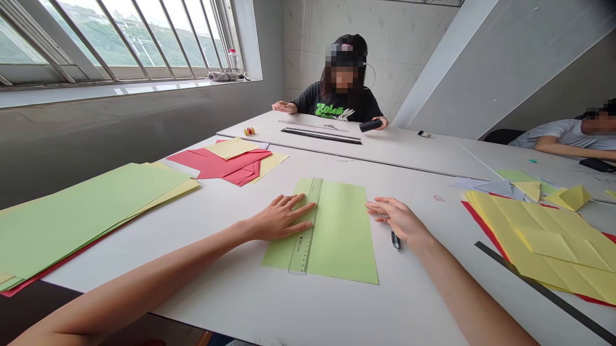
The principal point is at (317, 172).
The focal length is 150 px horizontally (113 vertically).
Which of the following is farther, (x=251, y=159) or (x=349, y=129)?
(x=349, y=129)

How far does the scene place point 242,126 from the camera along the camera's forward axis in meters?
0.730

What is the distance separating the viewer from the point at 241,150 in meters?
0.572

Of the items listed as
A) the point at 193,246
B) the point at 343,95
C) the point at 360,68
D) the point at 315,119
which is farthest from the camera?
the point at 315,119

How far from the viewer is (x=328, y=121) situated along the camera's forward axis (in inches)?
37.99

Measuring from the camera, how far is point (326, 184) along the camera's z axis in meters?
0.473

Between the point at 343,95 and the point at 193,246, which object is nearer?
the point at 193,246

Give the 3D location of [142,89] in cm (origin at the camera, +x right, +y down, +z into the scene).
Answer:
(-80.0, -50.5, 69.4)

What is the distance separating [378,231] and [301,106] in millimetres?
1073

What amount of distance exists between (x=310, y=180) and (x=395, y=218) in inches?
10.61

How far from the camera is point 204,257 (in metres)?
0.235

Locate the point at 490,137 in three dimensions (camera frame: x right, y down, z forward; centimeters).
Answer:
(150.6, -40.4, 132.0)

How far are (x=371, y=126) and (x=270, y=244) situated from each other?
0.759m

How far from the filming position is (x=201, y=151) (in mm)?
542

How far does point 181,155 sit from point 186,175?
15.6cm

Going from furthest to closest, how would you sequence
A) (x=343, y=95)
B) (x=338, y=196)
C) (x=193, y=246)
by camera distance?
(x=343, y=95) > (x=338, y=196) > (x=193, y=246)

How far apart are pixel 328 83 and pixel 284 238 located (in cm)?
98.9

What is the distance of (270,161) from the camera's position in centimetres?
53.9

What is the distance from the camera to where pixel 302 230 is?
0.323 meters

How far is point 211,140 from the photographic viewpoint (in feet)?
2.032

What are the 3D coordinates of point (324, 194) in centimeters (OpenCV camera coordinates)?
(2.0, 8.3, 43.2)

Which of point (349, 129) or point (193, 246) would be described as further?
point (349, 129)

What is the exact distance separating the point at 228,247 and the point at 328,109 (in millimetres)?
1048
